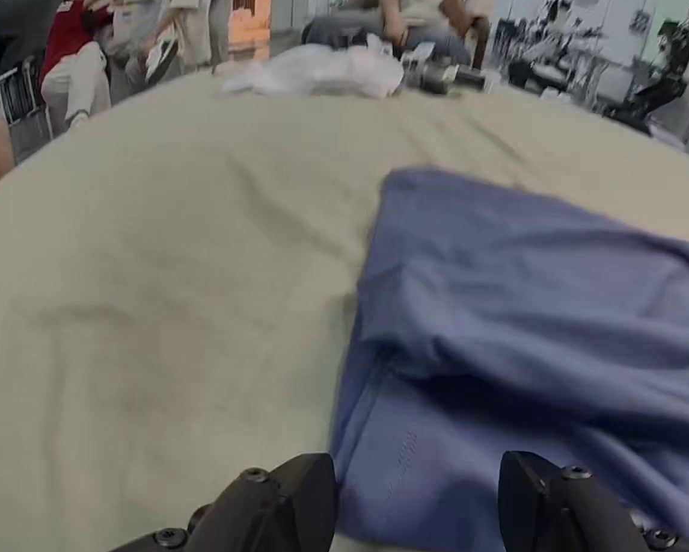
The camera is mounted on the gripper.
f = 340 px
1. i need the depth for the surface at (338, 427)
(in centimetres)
Around 13.1 centimetres.
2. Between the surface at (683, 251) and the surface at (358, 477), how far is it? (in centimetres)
About 33.7 centimetres.
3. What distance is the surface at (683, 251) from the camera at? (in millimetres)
206 millimetres.
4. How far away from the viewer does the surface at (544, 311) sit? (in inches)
I'd say 6.4 inches.
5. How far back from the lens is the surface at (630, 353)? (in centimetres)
Its depth is about 13.8 centimetres.
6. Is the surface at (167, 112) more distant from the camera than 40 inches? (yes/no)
No.
